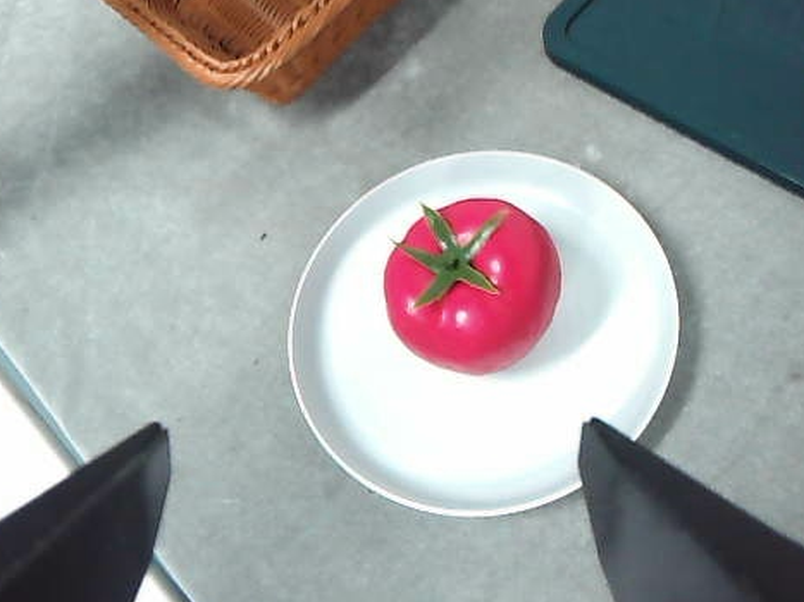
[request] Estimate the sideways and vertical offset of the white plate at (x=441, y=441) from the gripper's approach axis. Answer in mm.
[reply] To line the gripper up with the white plate at (x=441, y=441) in its own frame, it should move 31 mm to the right and 140 mm down.
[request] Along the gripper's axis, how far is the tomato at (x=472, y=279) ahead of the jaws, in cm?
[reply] About 20 cm along the axis.
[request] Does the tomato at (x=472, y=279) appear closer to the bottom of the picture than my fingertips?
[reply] No.
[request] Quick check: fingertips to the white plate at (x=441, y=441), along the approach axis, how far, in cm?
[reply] Approximately 20 cm.
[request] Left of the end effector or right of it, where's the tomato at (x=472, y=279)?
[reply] The answer is right.
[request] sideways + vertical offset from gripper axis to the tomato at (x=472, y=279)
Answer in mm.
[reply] The sideways and vertical offset from the gripper's axis to the tomato at (x=472, y=279) is 41 mm to the right and 55 mm down.
